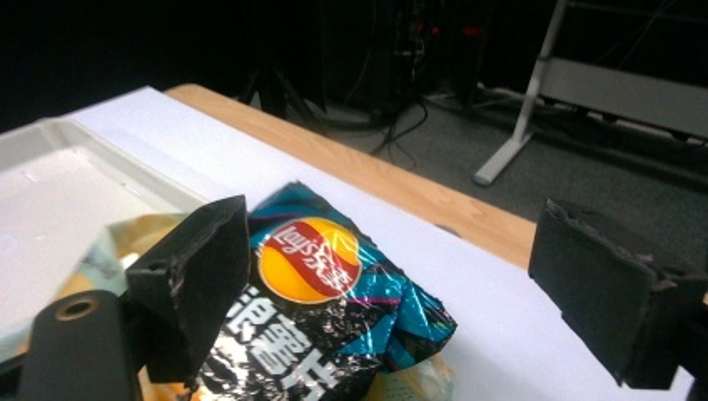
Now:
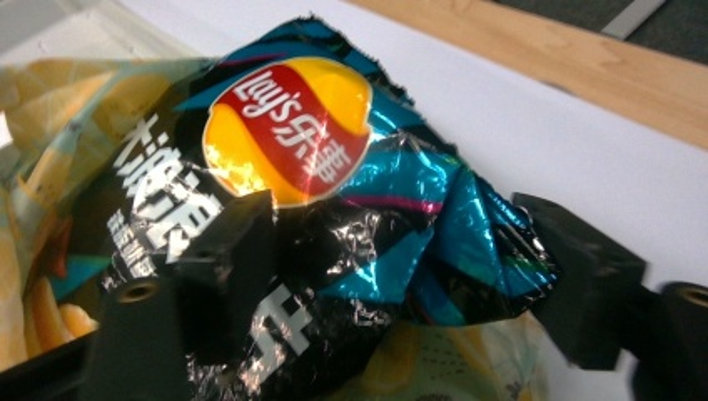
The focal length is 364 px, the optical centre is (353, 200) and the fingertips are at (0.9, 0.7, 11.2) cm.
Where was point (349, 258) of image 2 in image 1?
[356, 332]
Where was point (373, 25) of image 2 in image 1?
[327, 181]
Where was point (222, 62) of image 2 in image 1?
[254, 217]
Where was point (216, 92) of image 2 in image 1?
[260, 238]
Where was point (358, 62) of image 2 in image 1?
[337, 218]
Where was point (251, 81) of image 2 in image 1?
[283, 231]
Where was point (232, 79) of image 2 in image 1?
[268, 229]
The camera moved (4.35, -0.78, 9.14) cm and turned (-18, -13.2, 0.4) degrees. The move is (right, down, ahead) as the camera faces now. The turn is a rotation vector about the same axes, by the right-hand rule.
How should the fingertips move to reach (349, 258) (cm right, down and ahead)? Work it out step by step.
Match in image 1: (356, 332)
Lens distortion: small
Corrected for the turn = (356, 332) rotated by (18, 13.2, -0.4) degrees = (440, 213)
Shift in x = 440 − 349 = 91 px
Pixels from centre = 440 − 353 = 87 px
Depth = (focal length × move right − pixels from centre × move ahead) / shift = (364 × 4.35 − 87 × 9.14) / 91 = (1583.4 − 795.18) / 91 = 788.22 / 91 = 8.7 cm
Right of the camera = (x − centre x) × depth / focal length = (349 − 353) × 8.7 / 364 = -0.1 cm
Down from the camera = (y − centre y) × depth / focal length = (258 − 200) × 8.7 / 364 = 1.4 cm
From the fingertips = (right, down, depth) − fingertips = (-0.1, 1.4, 8.7) − (0.9, 0.7, 11.2) = (-1.0, 0.7, -2.5) cm
Between the fingers? maybe
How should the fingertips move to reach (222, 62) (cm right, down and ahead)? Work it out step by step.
Match in image 1: (254, 217)
Lens distortion: small
Corrected for the turn = (254, 217) rotated by (18, 13.2, -0.4) degrees = (339, 102)
Shift in x = 339 − 222 = 117 px
Pixels from centre = 339 − 353 = -14 px
Depth = (focal length × move right − pixels from centre × move ahead) / shift = (364 × 4.35 − (-14) × 9.14) / 117 = (1583.4 − (-127.96)) / 117 = 1711.36 / 117 = 14.6 cm
Right of the camera = (x − centre x) × depth / focal length = (222 − 353) × 14.6 / 364 = -5.3 cm
Down from the camera = (y − centre y) × depth / focal length = (62 − 200) × 14.6 / 364 = -5.5 cm
From the fingertips = (right, down, depth) − fingertips = (-5.3, -5.5, 14.6) − (0.9, 0.7, 11.2) = (-6.2, -6.2, 3.4) cm
Between the fingers? no
